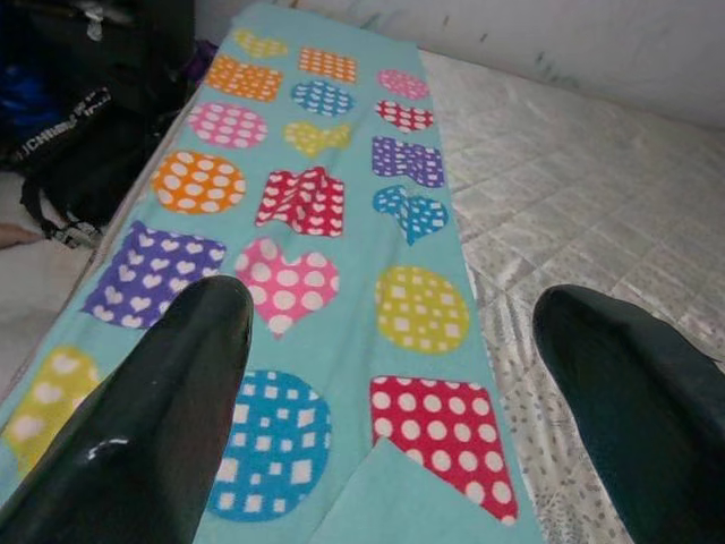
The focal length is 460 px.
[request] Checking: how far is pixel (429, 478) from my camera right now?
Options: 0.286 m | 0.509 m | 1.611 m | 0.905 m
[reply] 0.286 m
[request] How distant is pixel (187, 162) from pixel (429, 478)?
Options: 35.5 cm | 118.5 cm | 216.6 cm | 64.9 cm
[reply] 35.5 cm
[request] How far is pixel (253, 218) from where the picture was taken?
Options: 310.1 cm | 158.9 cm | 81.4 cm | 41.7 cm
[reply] 41.7 cm
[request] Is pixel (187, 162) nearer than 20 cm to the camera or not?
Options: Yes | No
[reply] No
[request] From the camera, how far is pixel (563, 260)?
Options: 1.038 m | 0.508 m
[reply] 0.508 m
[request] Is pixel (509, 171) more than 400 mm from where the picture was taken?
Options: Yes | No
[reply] Yes
